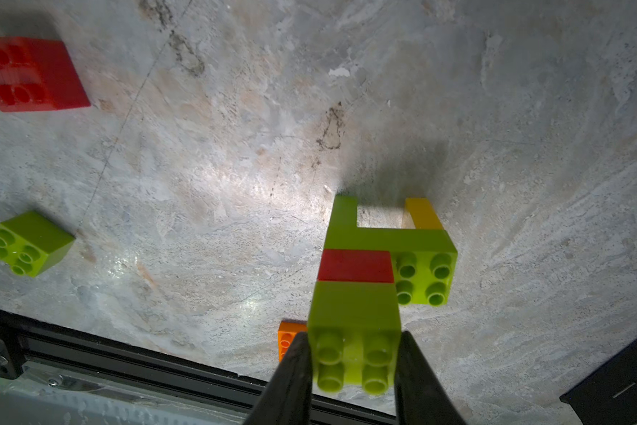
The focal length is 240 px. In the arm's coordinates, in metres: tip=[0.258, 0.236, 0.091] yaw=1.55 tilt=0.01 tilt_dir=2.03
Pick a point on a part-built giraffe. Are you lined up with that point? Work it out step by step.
Part-built giraffe: pixel (424, 240)
Going straight down, the gripper lands at: (351, 344)
Error right in the image ≈ 0.036 m
Error up in the image ≈ 0.020 m
Image right, in the arm's axes = (cos(yaw), sin(yaw)) = (cos(1.55), sin(1.55)) = (0.021, 1.000)
Image up, in the arm's axes = (-sin(yaw), cos(yaw)) = (-1.000, 0.021)
Move = error right × image right + error up × image up = 0.036 × (0.021, 1.000) + 0.020 × (-1.000, 0.021) = (-0.019, 0.036) m
Goal = tip + move = (0.258, 0.236) + (-0.019, 0.036) = (0.239, 0.272) m
Distance to move = √((-0.019)² + 0.036²) = 0.041 m
Lined up (within 0.02 m)? 0.041 ≥ 0.02, so no
